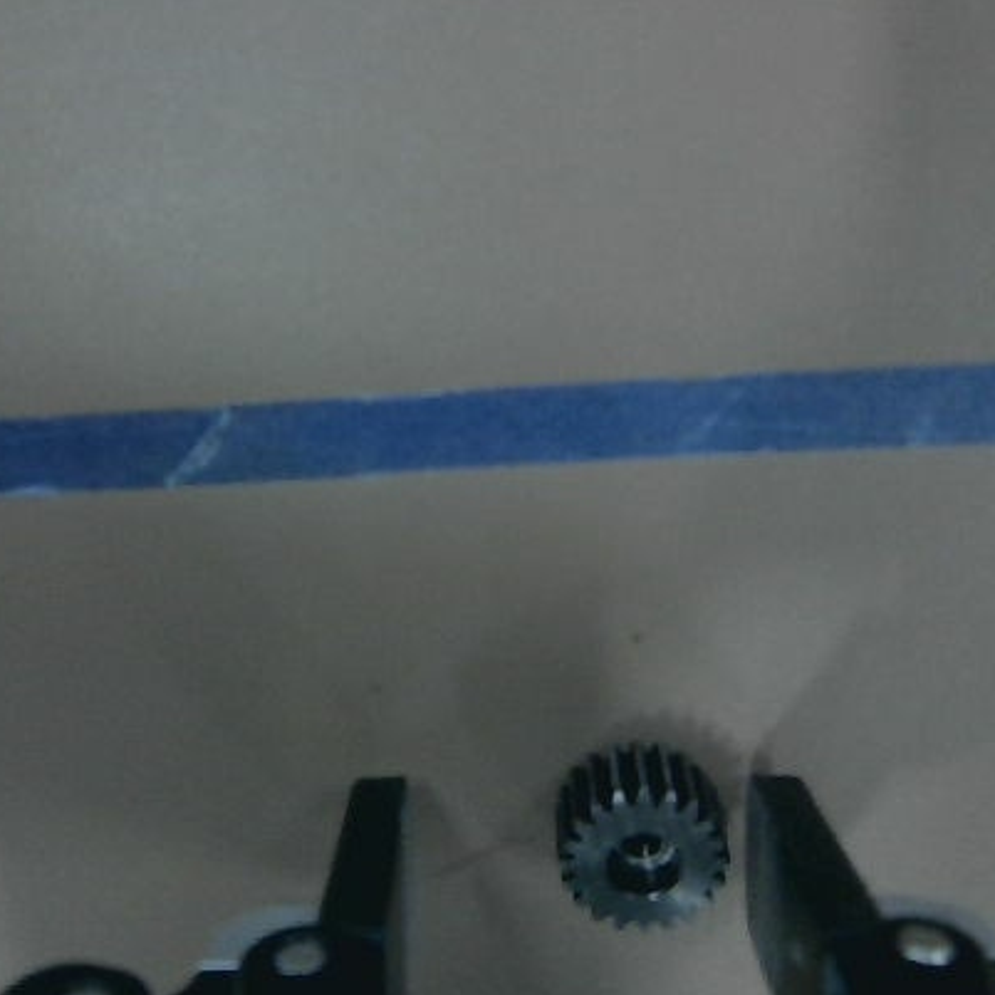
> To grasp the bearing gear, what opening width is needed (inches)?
Close to 0.9 in.
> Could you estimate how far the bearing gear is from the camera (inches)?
It's about 6.0 in away.
